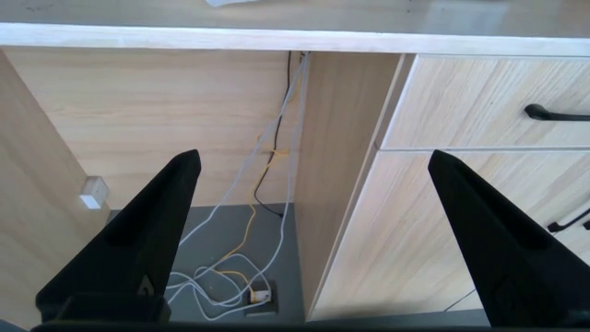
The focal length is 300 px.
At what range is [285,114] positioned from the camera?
912mm

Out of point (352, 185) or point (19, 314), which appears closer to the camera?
point (352, 185)

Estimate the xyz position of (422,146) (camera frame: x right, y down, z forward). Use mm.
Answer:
(141, -35, 342)

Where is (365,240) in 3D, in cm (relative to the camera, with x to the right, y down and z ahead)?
(11.6, 10.5, 51.5)

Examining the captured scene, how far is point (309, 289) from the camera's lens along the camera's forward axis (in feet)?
2.967

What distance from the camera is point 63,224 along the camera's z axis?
922mm

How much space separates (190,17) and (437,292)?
788 millimetres

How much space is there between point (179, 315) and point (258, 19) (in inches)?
40.55

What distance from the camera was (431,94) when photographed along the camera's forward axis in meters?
0.283

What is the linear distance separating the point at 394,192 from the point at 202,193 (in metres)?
0.910

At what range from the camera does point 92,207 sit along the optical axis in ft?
3.421

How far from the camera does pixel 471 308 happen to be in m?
0.906

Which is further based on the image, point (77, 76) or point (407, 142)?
point (77, 76)

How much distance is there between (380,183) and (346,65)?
20.2cm

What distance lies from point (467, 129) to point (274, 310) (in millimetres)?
899

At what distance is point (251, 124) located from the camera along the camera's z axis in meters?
0.937

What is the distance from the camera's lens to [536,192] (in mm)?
412

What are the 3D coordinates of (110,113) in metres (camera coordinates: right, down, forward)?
(-0.536, -0.185, 0.873)

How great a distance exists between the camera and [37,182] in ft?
2.700

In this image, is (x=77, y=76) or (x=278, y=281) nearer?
(x=77, y=76)

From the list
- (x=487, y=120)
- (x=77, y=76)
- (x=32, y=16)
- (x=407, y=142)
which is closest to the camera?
(x=32, y=16)

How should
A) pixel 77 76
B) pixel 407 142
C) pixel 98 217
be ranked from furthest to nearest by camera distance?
pixel 98 217, pixel 77 76, pixel 407 142

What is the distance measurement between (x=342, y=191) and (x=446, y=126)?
0.236 meters
